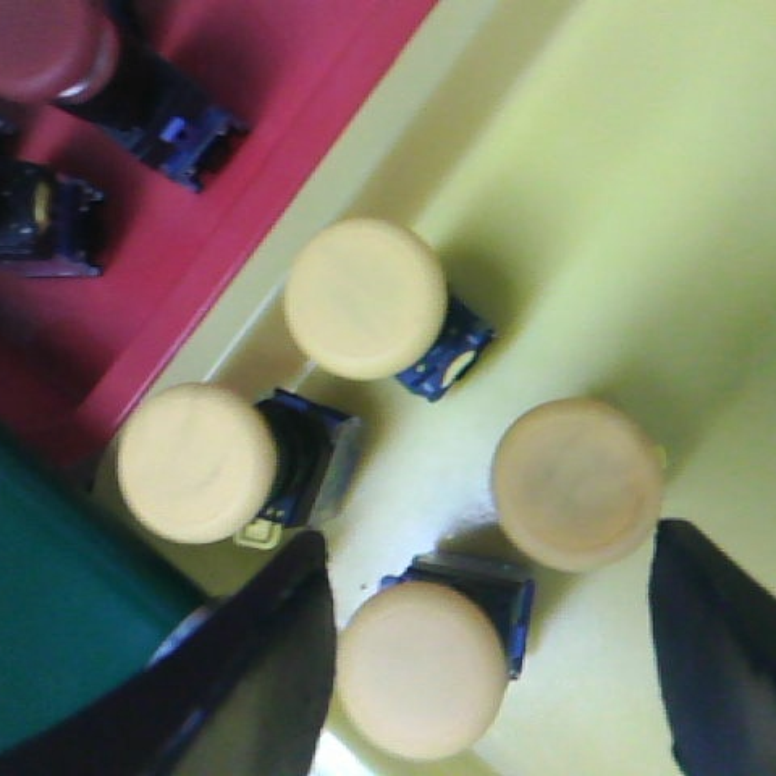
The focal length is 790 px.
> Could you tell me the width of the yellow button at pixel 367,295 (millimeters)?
I'd estimate 37 millimeters.
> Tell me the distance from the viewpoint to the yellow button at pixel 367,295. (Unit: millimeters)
Depth: 180 millimeters.
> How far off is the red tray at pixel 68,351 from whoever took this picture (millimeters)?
272 millimeters from the camera.
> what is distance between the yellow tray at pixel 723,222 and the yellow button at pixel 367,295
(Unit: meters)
Looks like 0.120 meters.
